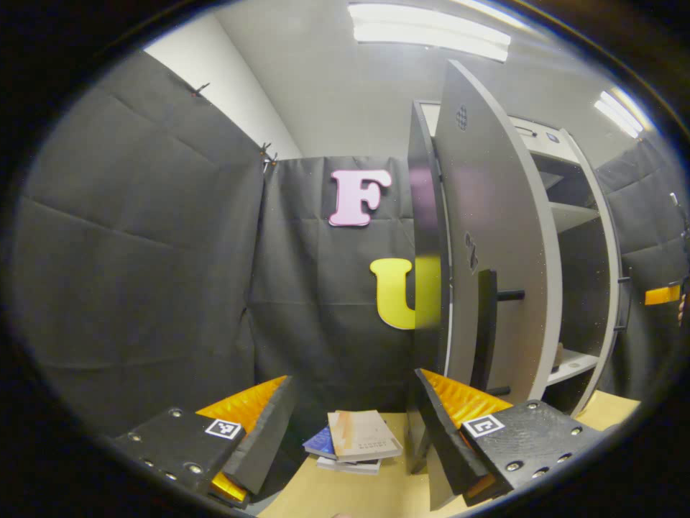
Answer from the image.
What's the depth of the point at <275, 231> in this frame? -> Somewhere near 94.0 centimetres.
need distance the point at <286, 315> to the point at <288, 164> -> Estimated: 80.0 centimetres.
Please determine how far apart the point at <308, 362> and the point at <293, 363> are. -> About 6.4 centimetres.
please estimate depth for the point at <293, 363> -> That's 80.6 centimetres.
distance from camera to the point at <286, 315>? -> About 85.2 centimetres.
